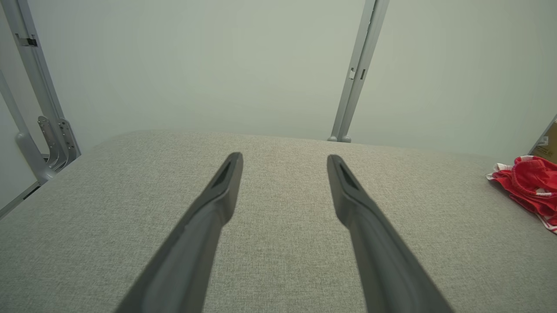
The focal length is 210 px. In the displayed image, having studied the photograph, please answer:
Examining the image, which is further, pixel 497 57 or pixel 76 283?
pixel 497 57

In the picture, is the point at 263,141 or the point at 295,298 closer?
the point at 295,298

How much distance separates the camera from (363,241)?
0.234ft

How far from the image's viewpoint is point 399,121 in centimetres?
74.9

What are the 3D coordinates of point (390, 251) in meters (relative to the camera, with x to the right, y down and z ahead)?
(0.035, 0.032, 0.064)

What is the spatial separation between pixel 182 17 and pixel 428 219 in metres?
0.654

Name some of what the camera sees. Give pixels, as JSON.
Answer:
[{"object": "garment", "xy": [531, 182]}]

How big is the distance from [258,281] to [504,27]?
3.118ft

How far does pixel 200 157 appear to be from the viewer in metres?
0.346

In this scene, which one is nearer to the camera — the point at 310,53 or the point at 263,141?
the point at 263,141

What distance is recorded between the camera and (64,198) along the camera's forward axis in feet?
0.819

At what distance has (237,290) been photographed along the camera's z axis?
187mm

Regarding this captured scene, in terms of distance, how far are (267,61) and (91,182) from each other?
0.508 m

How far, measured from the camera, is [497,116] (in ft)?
2.430

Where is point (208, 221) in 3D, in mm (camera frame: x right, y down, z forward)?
(-24, 25, 73)

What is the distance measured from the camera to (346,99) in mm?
719

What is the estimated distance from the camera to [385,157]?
1.385ft

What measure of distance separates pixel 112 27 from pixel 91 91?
18.9 centimetres
